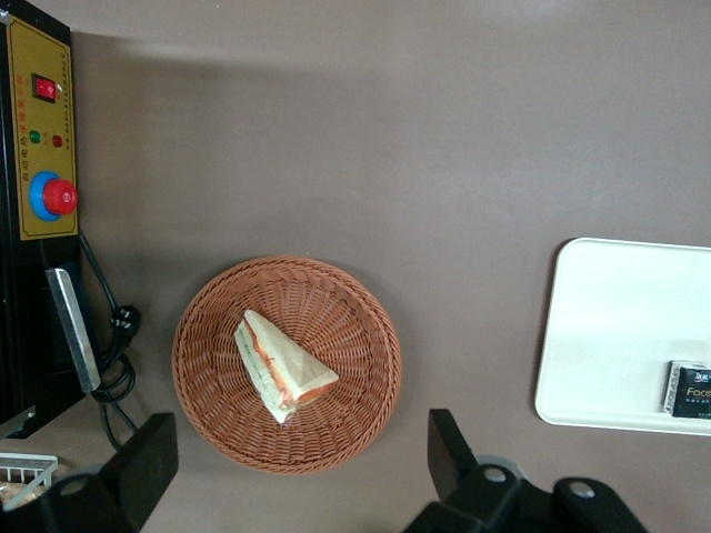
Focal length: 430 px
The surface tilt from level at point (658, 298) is 0 deg.
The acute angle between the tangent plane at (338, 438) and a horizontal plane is 52 deg.
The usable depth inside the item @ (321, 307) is 3.9 centimetres.
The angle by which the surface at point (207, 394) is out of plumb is 35 deg.
